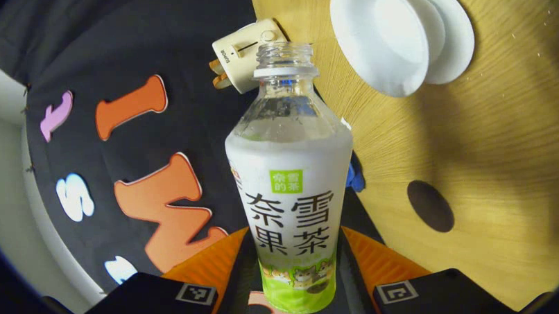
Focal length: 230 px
**How far does the camera sit from the spot at pixel 286,209 in centimeters?**
~9.3 centimeters

**Calculate the distance from the spot at pixel 206,131 to the spot at pixel 127,77. Measure in centimeters.**
~35.9 centimeters

**Distance between the spot at pixel 453,88 and the spot at pixel 286,209 please
Measure in centimeters.**
~16.6 centimeters

**The spot at pixel 204,265 or the spot at pixel 127,77, which one's closer?**
The spot at pixel 204,265

